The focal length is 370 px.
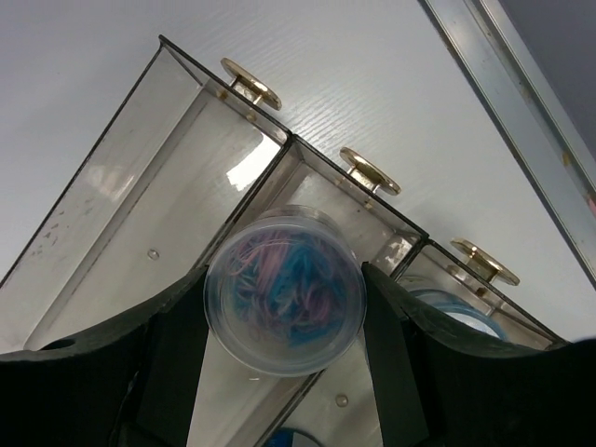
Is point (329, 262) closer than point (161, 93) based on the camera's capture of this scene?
Yes

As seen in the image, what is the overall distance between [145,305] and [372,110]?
19.0 centimetres

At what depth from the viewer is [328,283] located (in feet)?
0.453

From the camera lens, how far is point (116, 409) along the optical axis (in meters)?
0.071

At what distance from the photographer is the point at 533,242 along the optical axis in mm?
235

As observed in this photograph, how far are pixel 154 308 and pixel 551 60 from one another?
10.60 inches

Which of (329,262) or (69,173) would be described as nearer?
(329,262)

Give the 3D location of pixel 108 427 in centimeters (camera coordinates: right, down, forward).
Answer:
(-3.6, 3.8, 6.9)

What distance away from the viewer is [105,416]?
67 millimetres

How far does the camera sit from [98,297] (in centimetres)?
24.8

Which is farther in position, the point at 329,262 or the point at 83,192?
the point at 83,192

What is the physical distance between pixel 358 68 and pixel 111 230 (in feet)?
0.638

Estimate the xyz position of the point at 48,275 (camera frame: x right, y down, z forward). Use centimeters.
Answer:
(-15.2, 3.0, 22.1)

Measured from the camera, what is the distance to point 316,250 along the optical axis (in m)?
0.139

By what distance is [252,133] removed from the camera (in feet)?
0.782

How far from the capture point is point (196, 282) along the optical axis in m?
0.124

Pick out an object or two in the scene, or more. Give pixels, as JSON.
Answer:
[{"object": "clear divided tray", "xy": [140, 168]}, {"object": "small clear pot", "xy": [284, 300]}]
